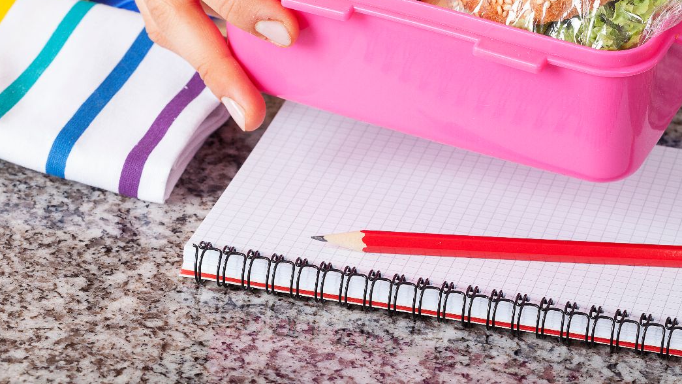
Guess the length of the pink lunch box.
Answer:
6.2 inches
What is the Euclidean distance between the pink lunch box @ x=470, y=76 and the black wire spiral @ x=490, y=309?
Answer:
3.2 inches
